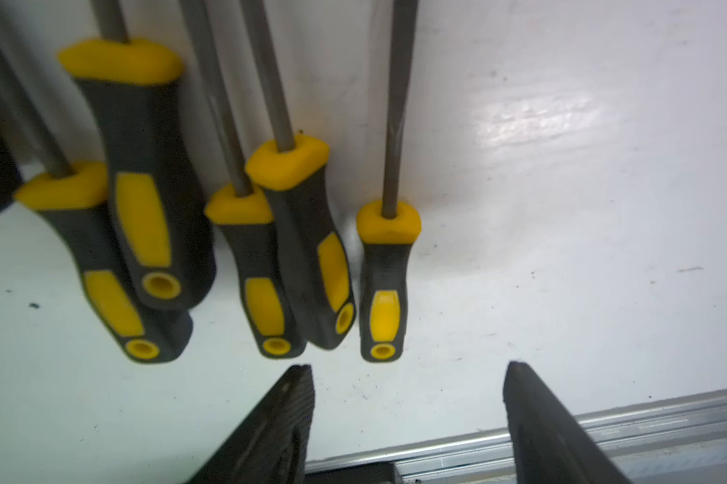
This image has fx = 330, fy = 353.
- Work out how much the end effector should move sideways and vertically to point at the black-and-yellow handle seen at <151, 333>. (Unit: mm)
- 72 mm to the left and 16 mm up.
